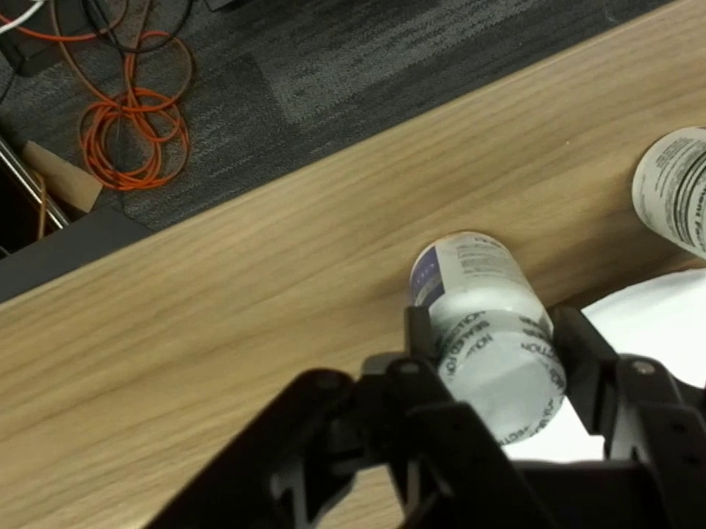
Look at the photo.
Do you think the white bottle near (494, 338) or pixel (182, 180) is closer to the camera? The white bottle near (494, 338).
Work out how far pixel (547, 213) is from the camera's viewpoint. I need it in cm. 22 cm.
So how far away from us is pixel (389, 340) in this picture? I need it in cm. 24 cm.
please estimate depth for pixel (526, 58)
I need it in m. 1.24 m.
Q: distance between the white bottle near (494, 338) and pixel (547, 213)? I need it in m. 0.10 m.
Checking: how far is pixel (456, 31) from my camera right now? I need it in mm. 1225 mm.
